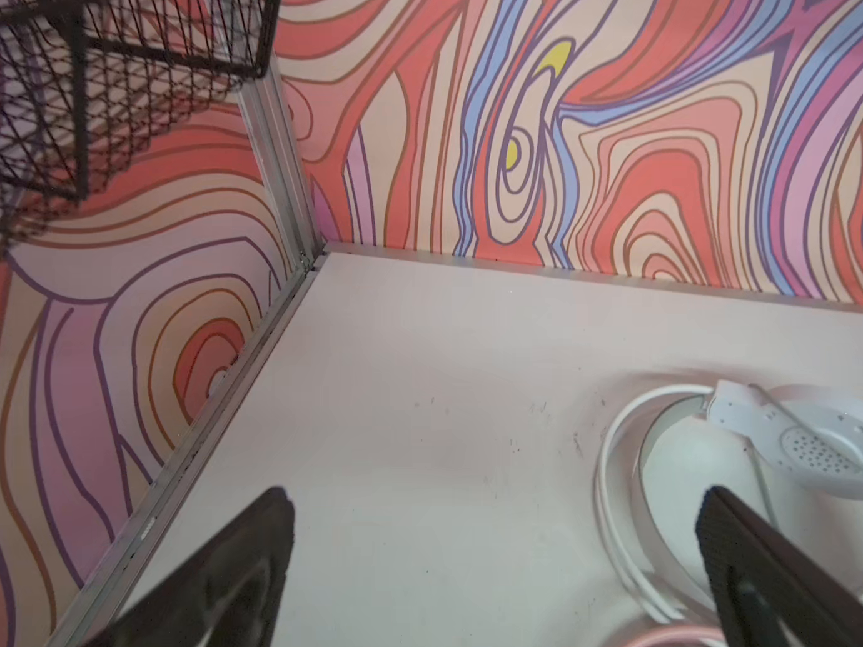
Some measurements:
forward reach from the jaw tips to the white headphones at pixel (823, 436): 16.8 cm.
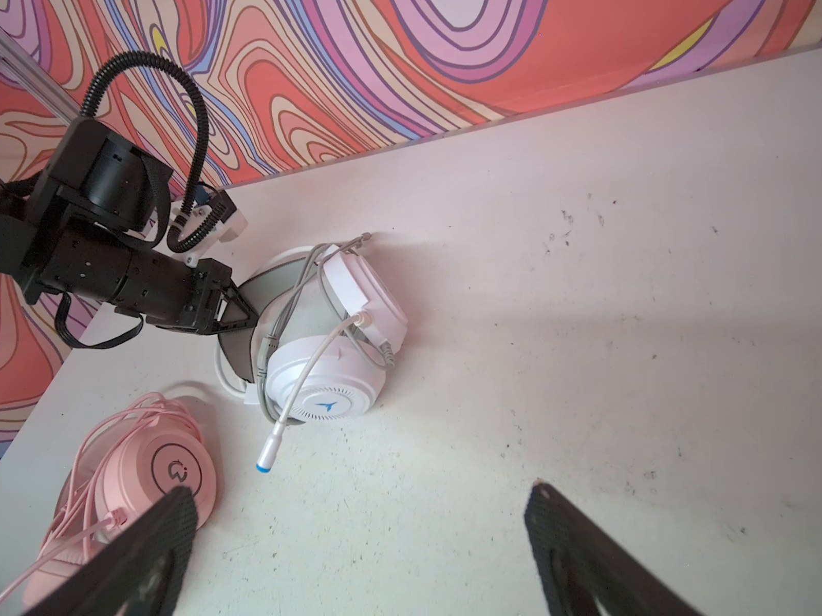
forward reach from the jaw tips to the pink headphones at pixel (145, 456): 15.3 cm.
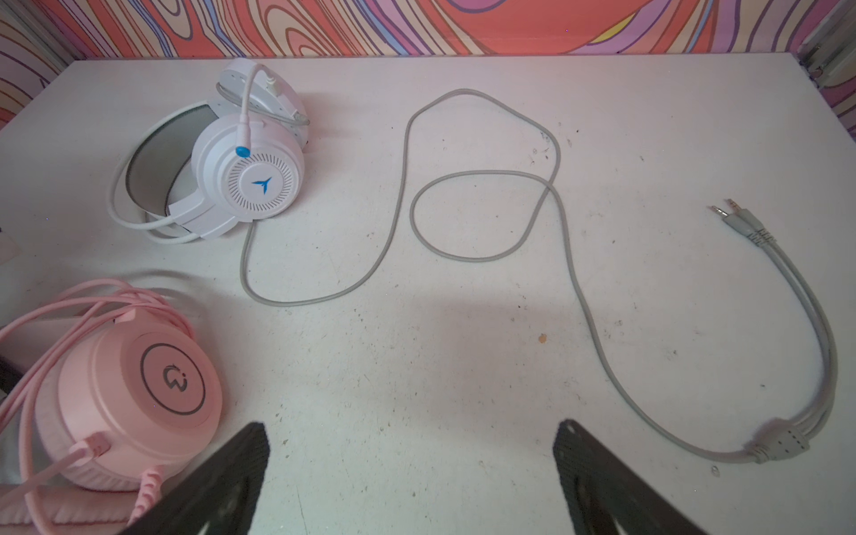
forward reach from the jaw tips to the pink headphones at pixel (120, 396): 7.1 cm.
